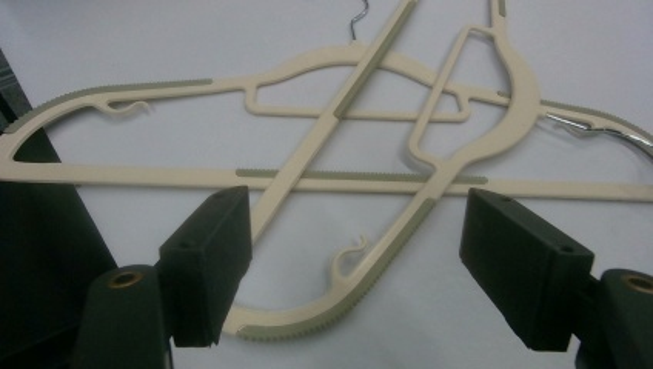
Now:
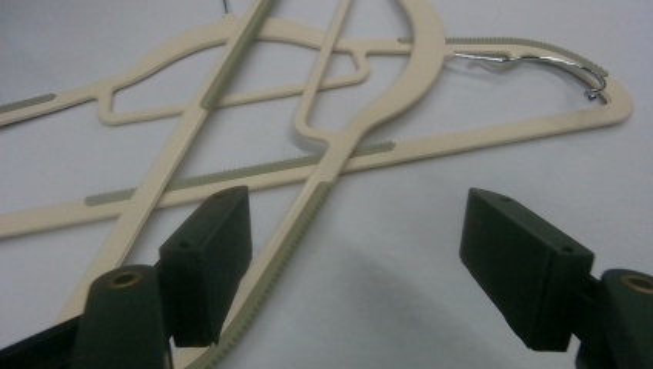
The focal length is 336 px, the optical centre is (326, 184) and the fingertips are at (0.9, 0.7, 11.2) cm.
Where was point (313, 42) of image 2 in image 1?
[426, 79]
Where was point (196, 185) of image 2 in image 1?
[325, 178]
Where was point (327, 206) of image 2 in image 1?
[430, 218]
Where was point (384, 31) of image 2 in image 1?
[485, 82]
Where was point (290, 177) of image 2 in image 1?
[401, 188]
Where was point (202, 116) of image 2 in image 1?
[334, 122]
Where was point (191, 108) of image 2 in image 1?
[326, 114]
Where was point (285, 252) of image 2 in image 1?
[395, 250]
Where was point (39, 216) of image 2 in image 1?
[199, 175]
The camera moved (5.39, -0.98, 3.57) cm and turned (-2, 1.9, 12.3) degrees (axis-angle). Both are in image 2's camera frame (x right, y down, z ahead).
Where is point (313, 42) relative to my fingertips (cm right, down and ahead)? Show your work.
Match in image 1: (426, 79)
Lens distortion: small
Corrected for the turn = (426, 79) rotated by (2, -1.9, -12.3) degrees = (389, 49)
Shift in x = 389 - 313 = 76 px
Pixels from centre = 389 - 326 = 63 px
Depth = (focal length * move right - pixels from centre * move ahead) / shift = (336 * 5.39 - 63 * 3.57) / 76 = (1811.04 - 224.91) / 76 = 1586.13 / 76 = 20.9 cm
Right of the camera = (x - centre x) * depth / focal length = (313 - 326) * 20.9 / 336 = -0.8 cm
Down from the camera = (y - centre y) * depth / focal length = (42 - 184) * 20.9 / 336 = -8.8 cm
From the fingertips = (right, down, depth) - fingertips = (-0.8, -8.8, 20.9) - (0.9, 0.7, 11.2) = (-1.7, -9.5, 9.7) cm
Is that point where the fingertips would close? no
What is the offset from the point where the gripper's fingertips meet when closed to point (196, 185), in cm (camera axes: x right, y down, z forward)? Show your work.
Match in image 1: (325, 178)
Lens distortion: small
Corrected for the turn = (325, 178) rotated by (2, -1.9, -12.3) degrees = (311, 168)
Shift in x = 311 - 196 = 115 px
Pixels from centre = 311 - 326 = -15 px
Depth = (focal length * move right - pixels from centre * move ahead) / shift = (336 * 5.39 - (-15) * 3.57) / 115 = (1811.04 - (-53.55)) / 115 = 1864.59 / 115 = 16.2 cm
Right of the camera = (x - centre x) * depth / focal length = (196 - 326) * 16.2 / 336 = -6.3 cm
Down from the camera = (y - centre y) * depth / focal length = (185 - 184) * 16.2 / 336 = 0.0 cm
From the fingertips = (right, down, depth) - fingertips = (-6.3, 0.0, 16.2) - (0.9, 0.7, 11.2) = (-7.2, -0.7, 5.0) cm
Is that point where the fingertips would close? no
